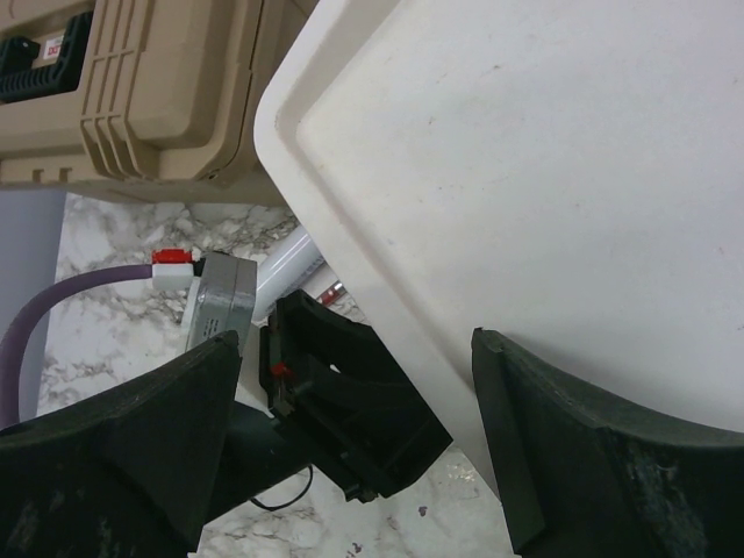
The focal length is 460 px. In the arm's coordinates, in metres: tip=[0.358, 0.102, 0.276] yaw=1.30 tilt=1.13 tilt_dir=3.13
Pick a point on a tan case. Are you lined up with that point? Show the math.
Tan case: at (154, 127)
Spot straight below the gripper: (389, 345)
Offset right in the picture ≈ -0.187 m
Offset up in the picture ≈ 0.154 m
Picture right, in the arm's axes = (cos(yaw), sin(yaw)) = (cos(1.30), sin(1.30)) = (0.267, 0.964)
Picture up, in the arm's axes = (-sin(yaw), cos(yaw)) = (-0.964, 0.267)
Move = offset right · picture right + offset up · picture up = -0.187 · (0.267, 0.964) + 0.154 · (-0.964, 0.267) = (-0.198, -0.139) m
Goal = tip + move = (0.358, 0.102) + (-0.198, -0.139) = (0.160, -0.037) m
Distance to move = √((-0.198)² + (-0.139)²) = 0.242 m
Lined up (within 0.02 m)? 0.242 ≥ 0.02, so no
